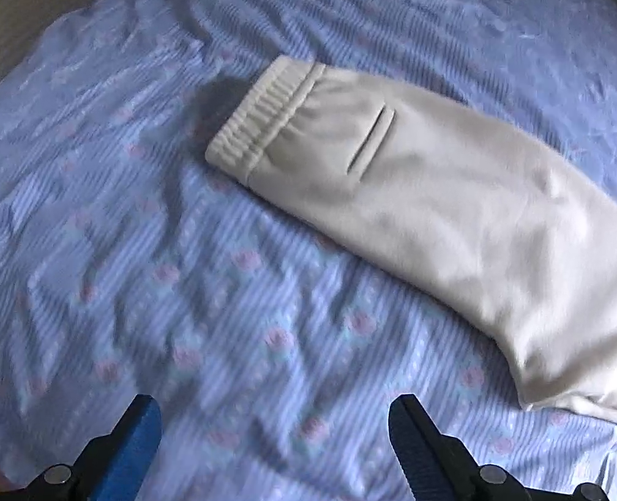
Which one is more in the foreground, the bedsheet at (133, 267) or the spot at (93, 429)?
The spot at (93, 429)
Checking: how far is the pants at (451, 206) from my camera right now?
30.2 centimetres
What distance is the spot at (264, 162) from the camera at?
29.5 centimetres
State how much farther from the camera the spot at (192, 187) is than the spot at (221, 429).
8.0 centimetres
So is the ribbed elastic waistband at (261, 123) further from the camera than 50 centimetres, would you say? (yes/no)
No
In this image, which is closer: the spot at (311, 209) or the spot at (44, 101)?
The spot at (311, 209)
Tell me how far into the scene the spot at (249, 337) sits, measured from the camera.
26.2 centimetres
